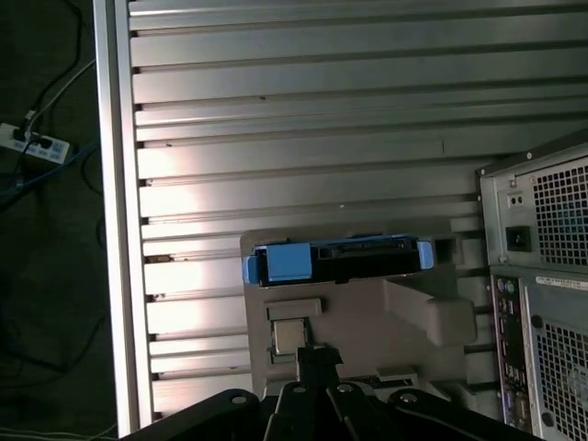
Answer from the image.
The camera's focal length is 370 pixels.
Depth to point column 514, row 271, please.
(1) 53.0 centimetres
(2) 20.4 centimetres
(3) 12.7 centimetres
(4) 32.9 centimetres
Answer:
(4) 32.9 centimetres
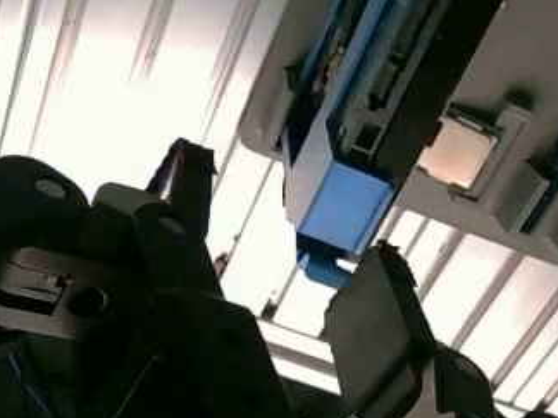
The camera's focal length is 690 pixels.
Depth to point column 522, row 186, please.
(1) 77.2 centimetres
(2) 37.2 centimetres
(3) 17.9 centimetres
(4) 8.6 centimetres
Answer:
(2) 37.2 centimetres
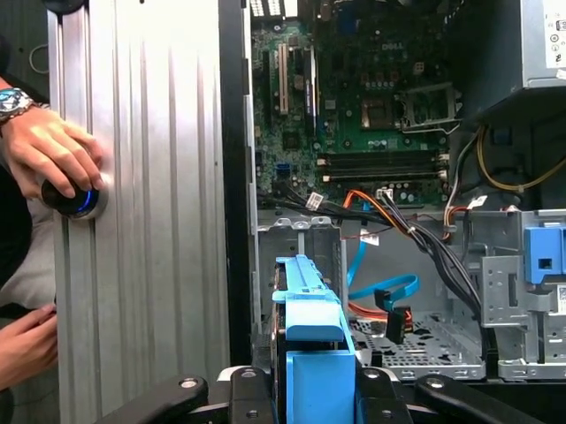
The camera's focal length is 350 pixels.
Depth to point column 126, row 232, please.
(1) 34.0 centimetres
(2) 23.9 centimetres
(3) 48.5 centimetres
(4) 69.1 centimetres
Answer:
(3) 48.5 centimetres
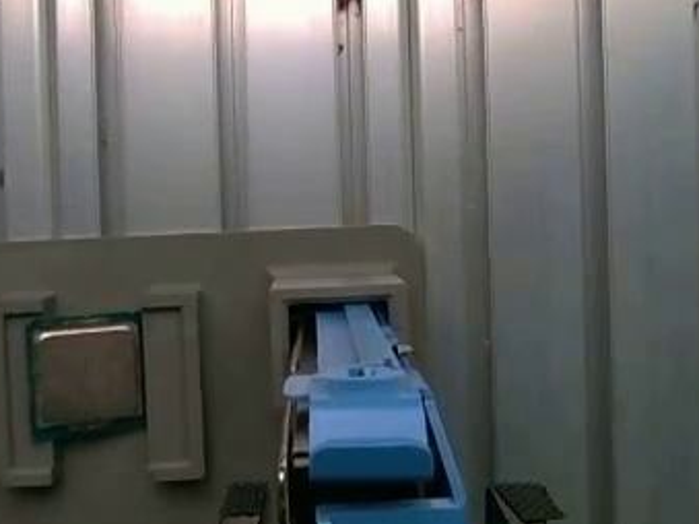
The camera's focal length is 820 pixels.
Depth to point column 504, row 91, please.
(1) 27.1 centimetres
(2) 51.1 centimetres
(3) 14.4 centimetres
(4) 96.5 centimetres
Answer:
(1) 27.1 centimetres
